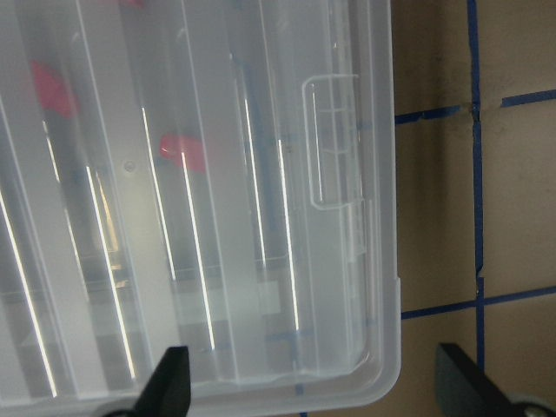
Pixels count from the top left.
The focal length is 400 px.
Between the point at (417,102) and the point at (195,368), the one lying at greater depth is the point at (417,102).
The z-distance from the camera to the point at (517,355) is 526 millimetres.
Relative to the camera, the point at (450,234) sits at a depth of 476 millimetres.
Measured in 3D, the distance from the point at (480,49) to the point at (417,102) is 84 millimetres.
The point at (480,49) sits 424 millimetres from the camera.
